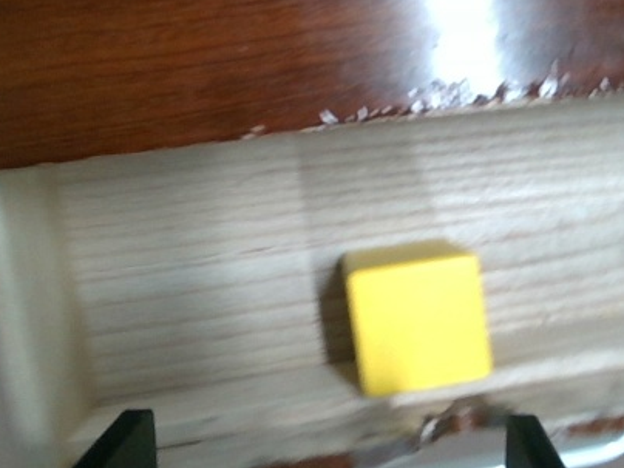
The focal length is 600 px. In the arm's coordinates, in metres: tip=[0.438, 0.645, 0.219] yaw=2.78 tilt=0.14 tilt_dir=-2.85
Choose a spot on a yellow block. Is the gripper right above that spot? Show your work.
Yellow block: pixel (414, 294)
Where the gripper would land: (324, 336)
Error right in the picture ≈ 0.033 m
Error up in the picture ≈ 0.026 m
Picture right, in the arm's axes = (cos(yaw), sin(yaw)) = (cos(2.78), sin(2.78)) = (-0.935, 0.354)
Picture up, in the arm's axes = (-sin(yaw), cos(yaw)) = (-0.354, -0.935)
Move = error right × picture right + error up × picture up = 0.033 × (-0.935, 0.354) + 0.026 × (-0.354, -0.935) = (-0.040, -0.013) m
New position = tip + move = (0.438, 0.645) + (-0.040, -0.013) = (0.398, 0.632) m
Length of the move = √((-0.040)² + (-0.013)²) = 0.042 m
Lined up (within 0.02 m)? 0.042 ≥ 0.02, so no
